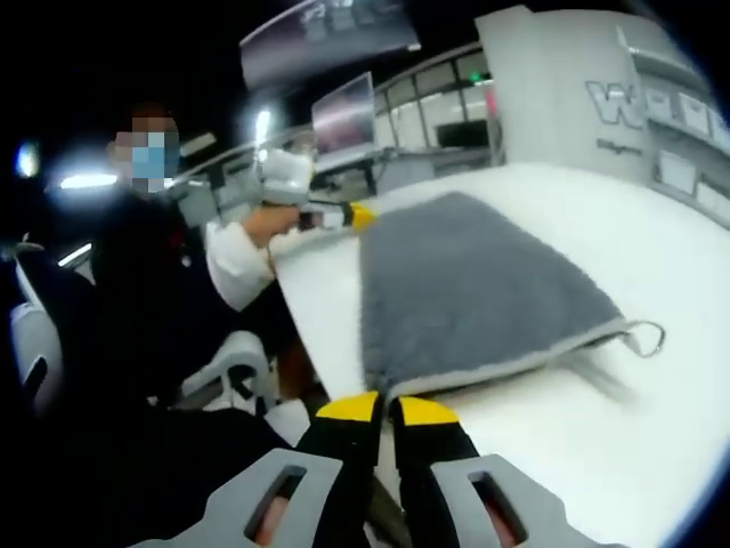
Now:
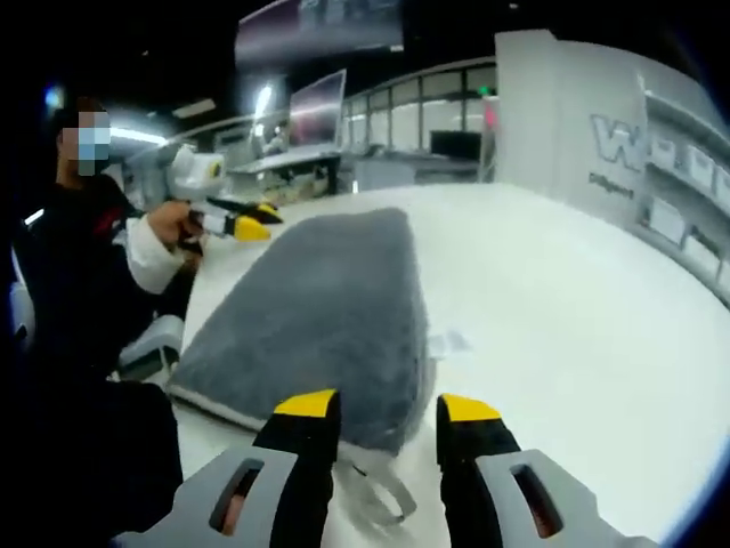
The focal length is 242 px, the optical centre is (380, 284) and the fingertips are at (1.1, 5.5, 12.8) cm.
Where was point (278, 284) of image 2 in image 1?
[408, 265]
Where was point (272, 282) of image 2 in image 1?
[399, 265]
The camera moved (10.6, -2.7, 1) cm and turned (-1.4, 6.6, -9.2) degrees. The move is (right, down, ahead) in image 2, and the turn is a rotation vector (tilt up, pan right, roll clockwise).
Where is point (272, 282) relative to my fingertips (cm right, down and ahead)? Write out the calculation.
Match in image 1: (399, 265)
Lens distortion: too large to triangulate
Estimated depth ≈ 22.3 cm
Right of the camera ≈ -10.8 cm
Down from the camera ≈ -0.2 cm
Offset = (right, down, depth) − fingertips = (-10.8, -0.2, 22.3) − (1.1, 5.5, 12.8) = (-11.9, -5.7, 9.5) cm
Would the fingertips close on that exact spot? no
